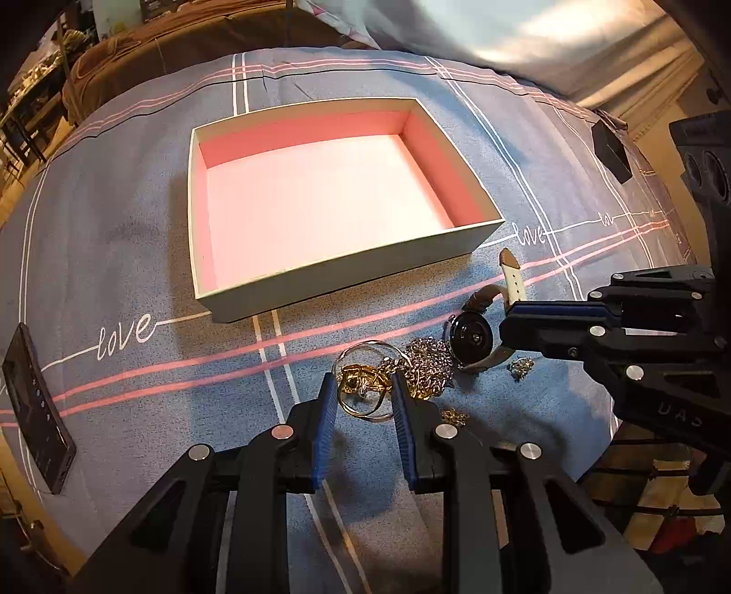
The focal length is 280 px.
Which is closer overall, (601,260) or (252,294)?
(252,294)

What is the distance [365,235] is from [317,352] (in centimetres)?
9.2

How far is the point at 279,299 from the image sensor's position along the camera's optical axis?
16.4 centimetres

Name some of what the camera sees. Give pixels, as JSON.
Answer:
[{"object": "black phone", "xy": [37, 411]}]

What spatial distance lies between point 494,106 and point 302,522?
541 millimetres

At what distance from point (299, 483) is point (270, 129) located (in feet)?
0.792

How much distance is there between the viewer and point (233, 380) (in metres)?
0.158

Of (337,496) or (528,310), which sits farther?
(337,496)

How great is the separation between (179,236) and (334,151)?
0.498 feet

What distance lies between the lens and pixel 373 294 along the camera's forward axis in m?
0.194

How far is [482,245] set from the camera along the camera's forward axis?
223mm

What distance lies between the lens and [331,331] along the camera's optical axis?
0.180 m

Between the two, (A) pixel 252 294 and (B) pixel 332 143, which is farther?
(B) pixel 332 143

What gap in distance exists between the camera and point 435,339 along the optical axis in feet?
0.630

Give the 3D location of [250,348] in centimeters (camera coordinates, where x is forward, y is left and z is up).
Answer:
(16.7, 7.3, -2.6)

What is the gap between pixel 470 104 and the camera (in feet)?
0.995

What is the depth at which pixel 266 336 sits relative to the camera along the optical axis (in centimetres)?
17.1

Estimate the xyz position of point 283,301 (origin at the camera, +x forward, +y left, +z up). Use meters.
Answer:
(0.169, 0.051, 0.004)
